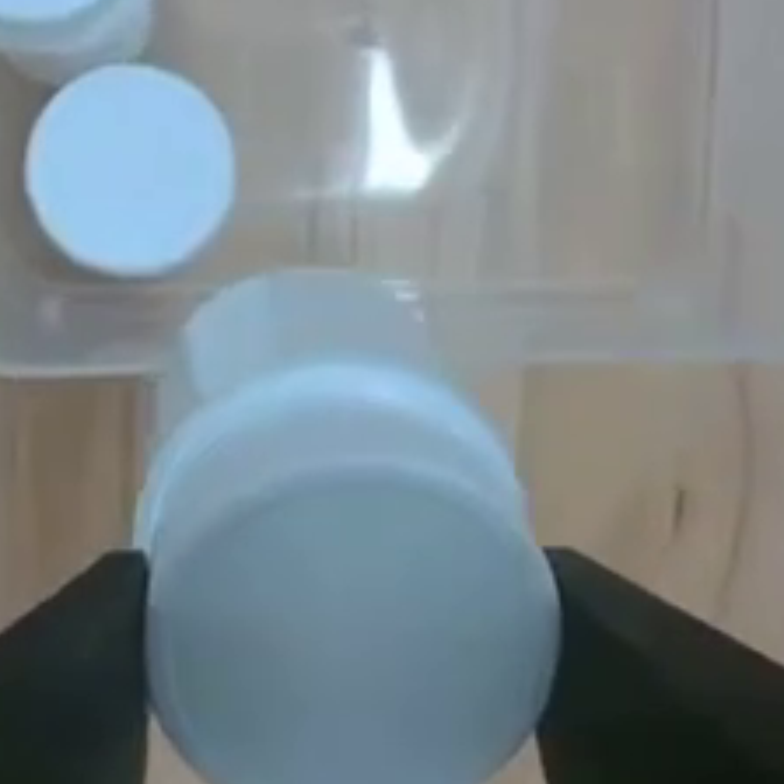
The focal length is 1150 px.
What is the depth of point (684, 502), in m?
0.294
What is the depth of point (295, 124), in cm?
27.2
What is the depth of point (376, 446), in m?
0.093
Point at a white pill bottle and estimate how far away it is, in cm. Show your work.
Pixel: (355, 635)
Edges: (150, 563), (531, 533)
Size in the image = √((531 - 150)² + (563 - 533)²) = 382 px
Physical size ≈ 3.1 cm
Distance from the camera = focal length × physical size / size in the image = 1150 × 3.1 / 382 = 9.3 cm
